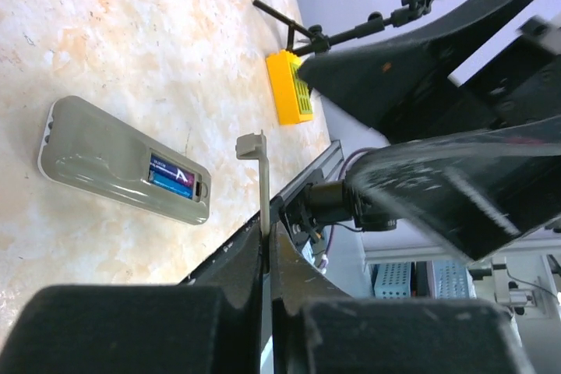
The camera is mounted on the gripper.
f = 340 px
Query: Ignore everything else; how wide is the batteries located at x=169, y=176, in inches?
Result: 0.8
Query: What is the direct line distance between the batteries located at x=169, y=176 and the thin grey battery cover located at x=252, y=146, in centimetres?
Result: 13.7
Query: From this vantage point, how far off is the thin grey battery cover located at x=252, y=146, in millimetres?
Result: 115
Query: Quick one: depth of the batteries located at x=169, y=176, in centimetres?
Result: 23.6
